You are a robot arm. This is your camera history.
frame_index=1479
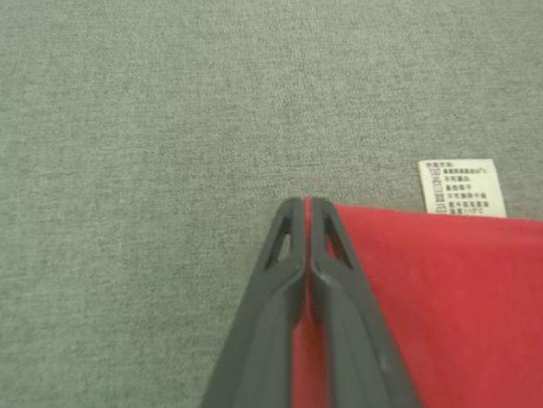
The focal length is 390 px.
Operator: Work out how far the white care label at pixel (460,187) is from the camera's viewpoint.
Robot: 12.2 cm
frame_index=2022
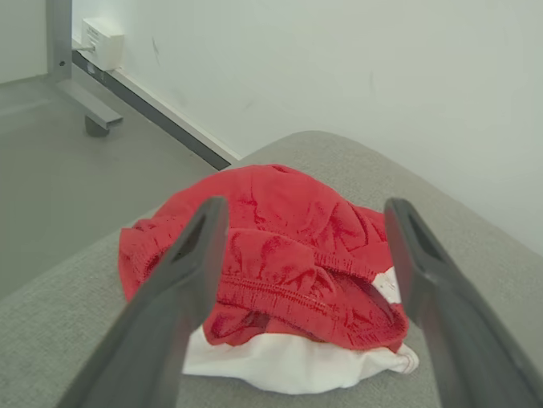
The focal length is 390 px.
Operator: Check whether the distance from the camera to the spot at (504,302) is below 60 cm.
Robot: yes
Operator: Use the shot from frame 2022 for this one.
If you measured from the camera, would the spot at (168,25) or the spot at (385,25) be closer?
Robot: the spot at (385,25)
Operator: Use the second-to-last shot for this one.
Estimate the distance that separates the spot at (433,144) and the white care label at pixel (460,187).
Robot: 1.7 cm
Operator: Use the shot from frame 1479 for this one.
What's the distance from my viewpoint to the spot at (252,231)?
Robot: 11.6 cm
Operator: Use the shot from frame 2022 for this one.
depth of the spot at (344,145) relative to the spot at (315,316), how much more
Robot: 25.0 cm
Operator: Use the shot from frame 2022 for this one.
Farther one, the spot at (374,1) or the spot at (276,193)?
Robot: the spot at (374,1)
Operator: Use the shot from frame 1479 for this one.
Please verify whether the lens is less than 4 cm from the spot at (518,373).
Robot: no
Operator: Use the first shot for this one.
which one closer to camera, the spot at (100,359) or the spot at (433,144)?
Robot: the spot at (100,359)
